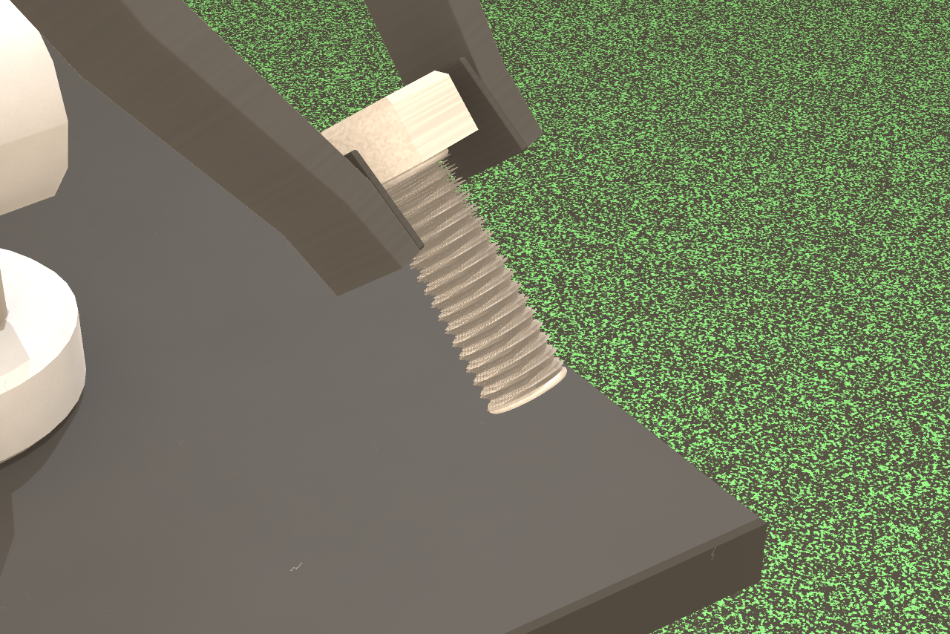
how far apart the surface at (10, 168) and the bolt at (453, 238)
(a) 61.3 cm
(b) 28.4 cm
(b)
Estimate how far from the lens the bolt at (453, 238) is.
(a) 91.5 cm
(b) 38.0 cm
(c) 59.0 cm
(b)
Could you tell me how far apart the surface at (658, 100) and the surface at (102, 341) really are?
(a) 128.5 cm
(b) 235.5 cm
(b)
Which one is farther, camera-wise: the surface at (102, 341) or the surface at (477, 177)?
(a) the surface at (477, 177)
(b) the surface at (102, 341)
(a)
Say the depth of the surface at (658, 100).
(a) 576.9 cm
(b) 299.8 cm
(b)
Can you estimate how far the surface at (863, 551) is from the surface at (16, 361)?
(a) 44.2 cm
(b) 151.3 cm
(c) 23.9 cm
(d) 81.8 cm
(b)
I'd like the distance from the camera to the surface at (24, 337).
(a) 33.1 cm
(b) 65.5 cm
(b)
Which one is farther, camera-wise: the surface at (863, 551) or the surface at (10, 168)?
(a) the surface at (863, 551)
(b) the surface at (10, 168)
(a)
